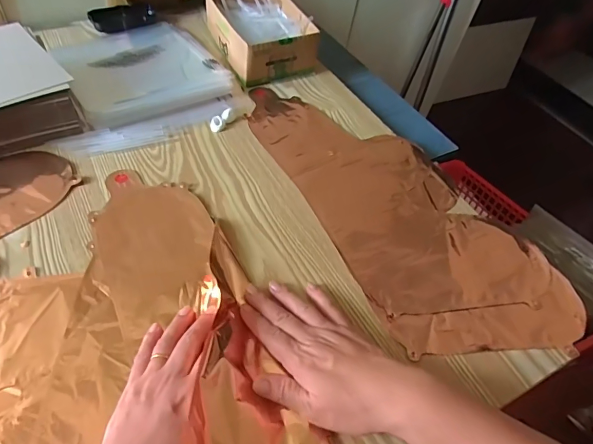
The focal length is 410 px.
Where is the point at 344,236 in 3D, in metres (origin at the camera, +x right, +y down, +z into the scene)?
(0.053, 0.016, 0.477)

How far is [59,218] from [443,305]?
1.403 feet

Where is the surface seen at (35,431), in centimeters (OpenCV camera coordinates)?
(-20.9, 16.8, 31.8)

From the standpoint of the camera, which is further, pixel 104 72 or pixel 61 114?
pixel 104 72

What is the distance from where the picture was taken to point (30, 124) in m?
0.486

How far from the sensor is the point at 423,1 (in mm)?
1147

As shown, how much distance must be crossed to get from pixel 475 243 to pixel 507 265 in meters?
0.039

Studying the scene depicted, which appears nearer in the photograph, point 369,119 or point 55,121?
point 55,121

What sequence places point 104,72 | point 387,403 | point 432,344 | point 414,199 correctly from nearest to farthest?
point 387,403 → point 432,344 → point 414,199 → point 104,72

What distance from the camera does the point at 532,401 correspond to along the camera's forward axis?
74.4 cm

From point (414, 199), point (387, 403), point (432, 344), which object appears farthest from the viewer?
point (414, 199)

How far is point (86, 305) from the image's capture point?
38.2 centimetres

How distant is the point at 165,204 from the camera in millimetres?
467

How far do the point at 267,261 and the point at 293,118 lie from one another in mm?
248

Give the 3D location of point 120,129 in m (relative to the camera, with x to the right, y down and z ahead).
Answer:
(-0.242, -0.127, 0.540)

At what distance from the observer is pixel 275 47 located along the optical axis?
602 mm

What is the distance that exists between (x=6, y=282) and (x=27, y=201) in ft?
0.355

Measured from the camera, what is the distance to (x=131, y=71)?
2.016 ft

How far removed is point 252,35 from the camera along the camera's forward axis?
2.004ft

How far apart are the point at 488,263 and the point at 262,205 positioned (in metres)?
0.266

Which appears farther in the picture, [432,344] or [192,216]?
[192,216]

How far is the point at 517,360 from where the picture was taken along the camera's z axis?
409 millimetres

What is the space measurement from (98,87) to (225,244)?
13.50 inches
